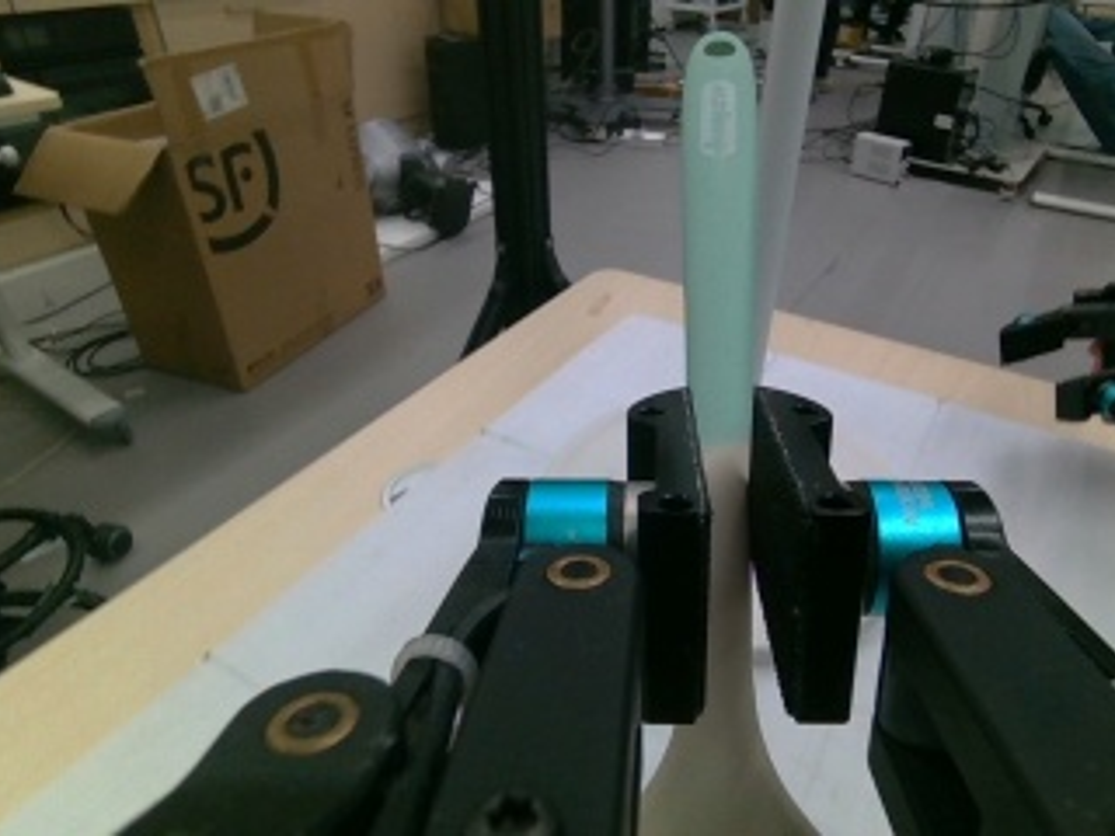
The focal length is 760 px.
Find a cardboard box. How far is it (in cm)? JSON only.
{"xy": [214, 179], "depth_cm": 144.2}
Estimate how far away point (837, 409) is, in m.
0.54
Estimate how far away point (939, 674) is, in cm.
6.0
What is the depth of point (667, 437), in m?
0.10
